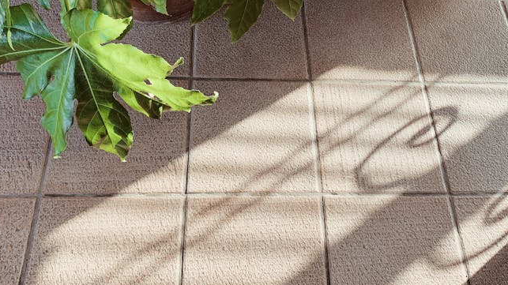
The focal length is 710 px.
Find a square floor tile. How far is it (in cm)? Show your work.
Position in the image: (138, 166)
Endpoints: (47, 179), (186, 146)
Size in the image = sqrt((186 - 47)^2 + (179 - 146)^2) = 143 px
Physical size: about 32.8 cm
Depth = focal length * physical size / size in the image = 710 * 32.8 / 143 = 162.9 cm
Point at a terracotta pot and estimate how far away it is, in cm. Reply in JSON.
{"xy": [172, 3], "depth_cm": 168.6}
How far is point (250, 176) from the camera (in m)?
1.66
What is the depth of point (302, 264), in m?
1.58
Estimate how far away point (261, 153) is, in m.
1.69
